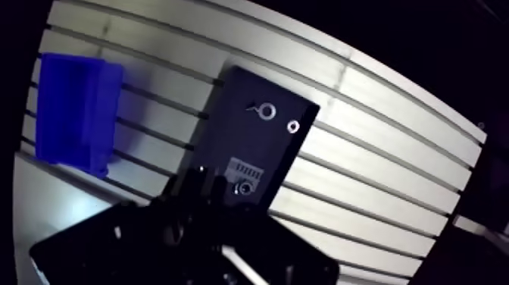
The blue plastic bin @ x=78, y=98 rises 7.7 cm from the tabletop.
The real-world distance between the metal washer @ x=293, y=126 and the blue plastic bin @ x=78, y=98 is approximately 32.6 cm.
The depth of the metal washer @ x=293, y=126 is 40.2 cm.
